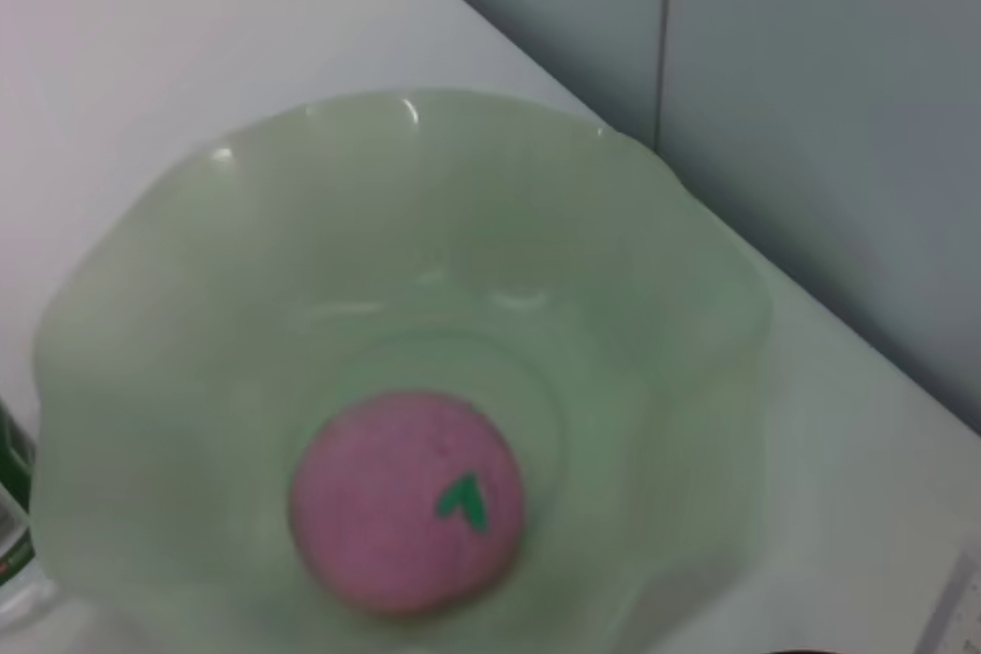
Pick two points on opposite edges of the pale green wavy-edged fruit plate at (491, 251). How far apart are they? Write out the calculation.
True span ≈ 20.1 cm
Edges: (42, 409), (756, 409)
Span in pixels = 756 − 42 = 714 px
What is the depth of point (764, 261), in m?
0.457
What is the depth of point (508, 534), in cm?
35.8
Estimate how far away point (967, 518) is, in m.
0.403
